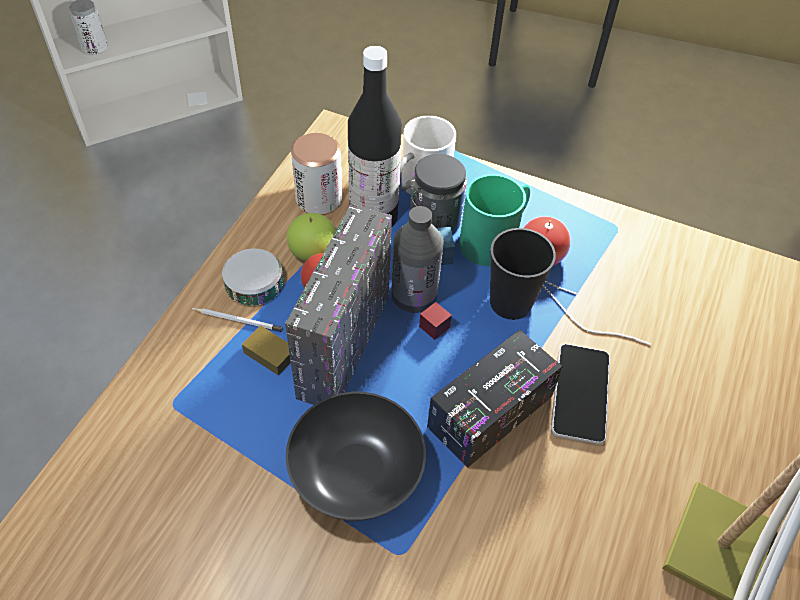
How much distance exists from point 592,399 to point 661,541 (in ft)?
0.65

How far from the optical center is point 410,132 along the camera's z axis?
1248 millimetres

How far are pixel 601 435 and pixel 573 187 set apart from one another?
1714 mm

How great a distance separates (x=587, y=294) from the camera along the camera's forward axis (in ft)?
3.83

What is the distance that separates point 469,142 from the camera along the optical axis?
2.73 metres

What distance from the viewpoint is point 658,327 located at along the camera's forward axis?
3.729 ft

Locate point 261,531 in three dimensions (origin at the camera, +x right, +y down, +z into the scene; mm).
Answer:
(-164, 274, 936)

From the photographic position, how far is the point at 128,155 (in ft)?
8.65

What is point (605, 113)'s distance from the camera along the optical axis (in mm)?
2848

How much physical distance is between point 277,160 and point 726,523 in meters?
2.02

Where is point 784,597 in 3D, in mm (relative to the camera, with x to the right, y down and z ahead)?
(442, 342, 910)

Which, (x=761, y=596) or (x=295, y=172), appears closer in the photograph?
(x=761, y=596)

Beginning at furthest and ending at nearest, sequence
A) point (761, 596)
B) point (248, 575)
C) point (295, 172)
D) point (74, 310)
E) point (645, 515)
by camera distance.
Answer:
point (74, 310), point (295, 172), point (645, 515), point (248, 575), point (761, 596)

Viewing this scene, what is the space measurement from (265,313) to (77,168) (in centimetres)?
175.7

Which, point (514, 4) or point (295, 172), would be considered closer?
point (295, 172)

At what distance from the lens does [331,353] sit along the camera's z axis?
3.033 feet

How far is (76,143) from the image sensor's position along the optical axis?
2.66 m

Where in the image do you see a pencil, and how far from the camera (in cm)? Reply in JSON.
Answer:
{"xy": [239, 319], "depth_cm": 111.2}
